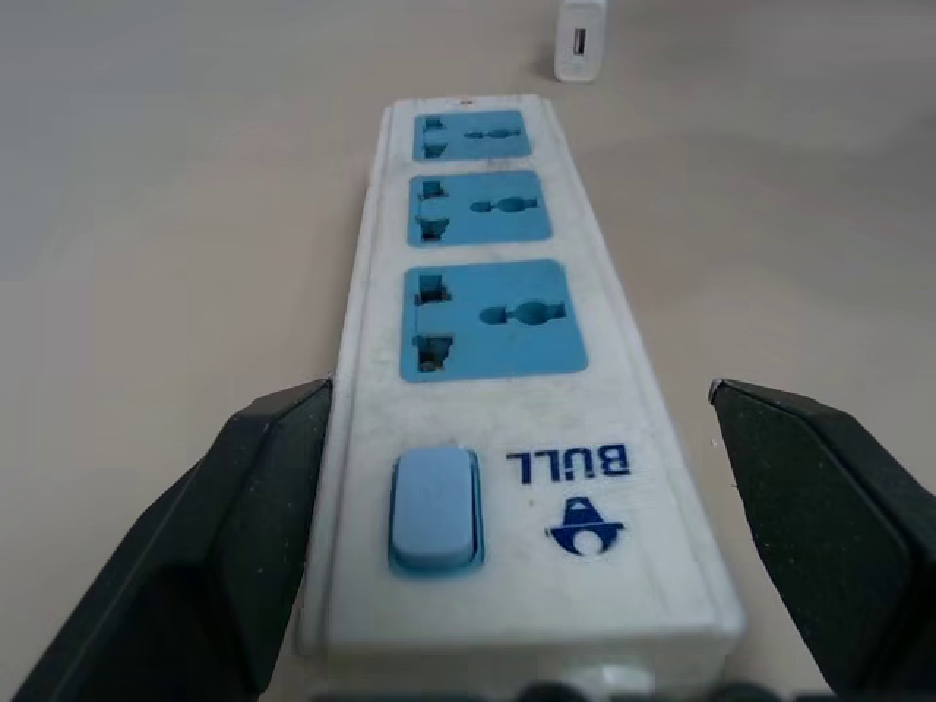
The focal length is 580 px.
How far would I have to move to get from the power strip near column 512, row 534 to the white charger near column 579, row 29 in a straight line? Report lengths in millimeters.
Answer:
approx 245 mm
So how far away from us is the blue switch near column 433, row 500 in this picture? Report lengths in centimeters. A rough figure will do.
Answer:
It's 8 cm away.
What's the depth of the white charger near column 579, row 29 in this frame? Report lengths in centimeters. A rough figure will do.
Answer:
25 cm from the camera.
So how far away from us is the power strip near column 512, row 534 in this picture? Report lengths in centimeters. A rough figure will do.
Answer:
Depth: 8 cm.
